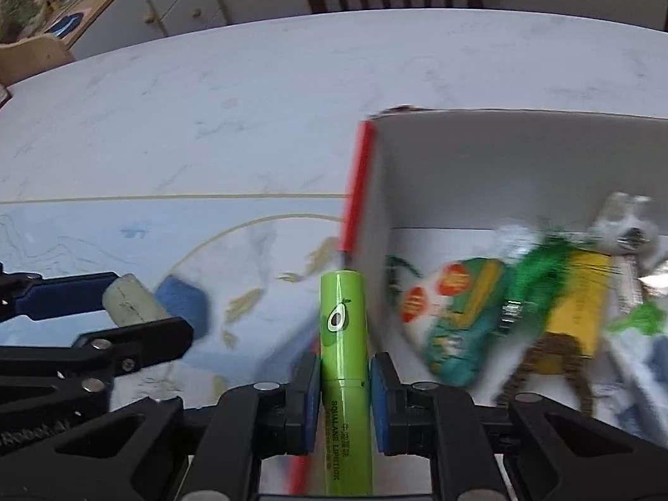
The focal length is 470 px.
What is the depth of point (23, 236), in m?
0.461
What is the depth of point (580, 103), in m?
0.384
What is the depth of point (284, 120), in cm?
45.1
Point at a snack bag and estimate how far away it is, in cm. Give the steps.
Position in the image: (448, 310)
Opposite edges: (401, 322), (498, 322)
Size in the image = 498 - 401 = 97 px
True size ≈ 5.7 cm
Depth = focal length · true size / size in the image = 470 · 5.7 / 97 = 27.6 cm
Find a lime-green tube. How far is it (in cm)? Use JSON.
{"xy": [343, 304], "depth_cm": 15.1}
